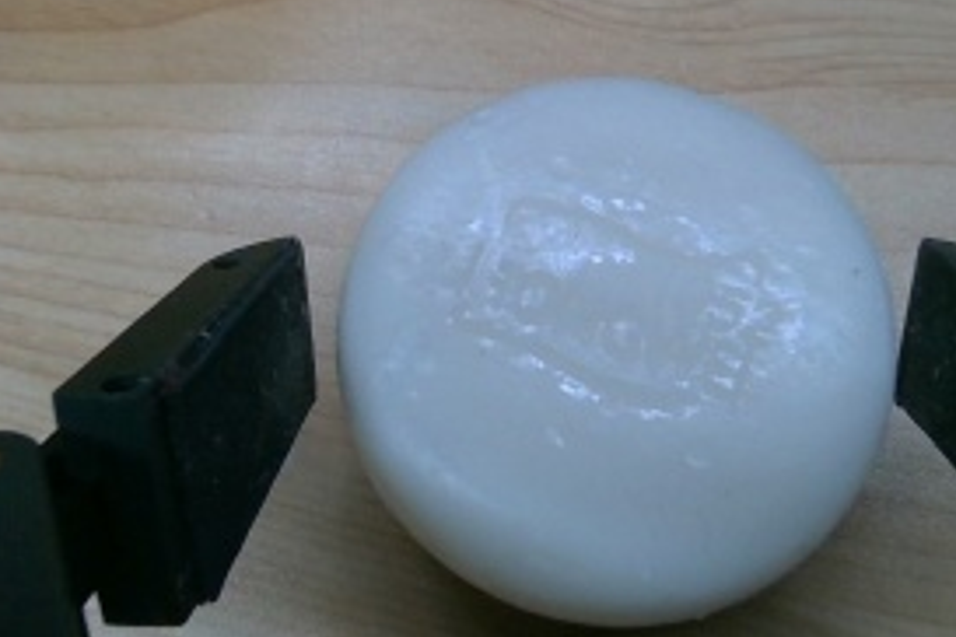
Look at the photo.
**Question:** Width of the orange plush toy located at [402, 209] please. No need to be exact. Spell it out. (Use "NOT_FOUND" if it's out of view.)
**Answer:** NOT_FOUND

